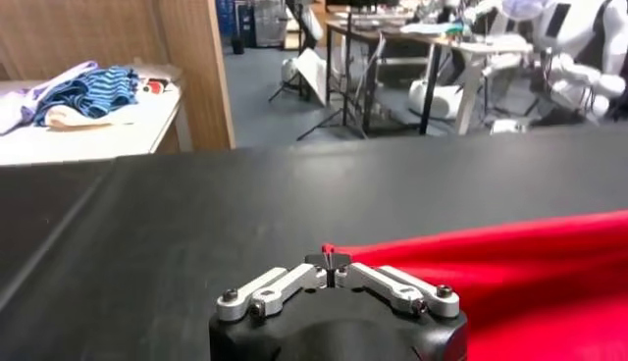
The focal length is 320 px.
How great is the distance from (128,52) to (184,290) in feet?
3.733

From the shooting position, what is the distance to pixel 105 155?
550mm

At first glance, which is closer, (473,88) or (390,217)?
(390,217)

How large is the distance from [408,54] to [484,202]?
377.9 cm

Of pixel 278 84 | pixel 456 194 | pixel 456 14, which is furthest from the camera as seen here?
pixel 278 84

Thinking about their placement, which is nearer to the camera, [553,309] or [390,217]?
[553,309]

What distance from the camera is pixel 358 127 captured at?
260.5cm

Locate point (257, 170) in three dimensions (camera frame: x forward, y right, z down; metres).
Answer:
(0.501, -0.088, -0.018)

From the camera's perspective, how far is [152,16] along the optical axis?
3.635ft

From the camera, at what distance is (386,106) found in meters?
3.108

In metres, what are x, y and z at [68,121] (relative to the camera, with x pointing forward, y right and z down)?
(0.625, -0.482, -0.118)

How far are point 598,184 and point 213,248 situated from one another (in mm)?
555

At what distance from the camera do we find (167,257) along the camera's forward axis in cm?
34.3

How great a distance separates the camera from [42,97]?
0.641 m

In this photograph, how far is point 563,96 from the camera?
173.8 cm

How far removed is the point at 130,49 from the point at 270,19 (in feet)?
15.958

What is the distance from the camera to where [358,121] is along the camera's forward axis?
104.23 inches

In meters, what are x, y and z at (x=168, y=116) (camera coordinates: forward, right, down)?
(0.757, -0.345, -0.154)

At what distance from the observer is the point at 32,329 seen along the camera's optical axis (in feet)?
0.884

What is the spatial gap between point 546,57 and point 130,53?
1.725 m

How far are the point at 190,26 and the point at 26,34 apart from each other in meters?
0.566

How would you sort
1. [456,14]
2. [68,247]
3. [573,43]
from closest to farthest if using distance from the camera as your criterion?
[68,247]
[573,43]
[456,14]

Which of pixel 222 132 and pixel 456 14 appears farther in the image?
pixel 456 14
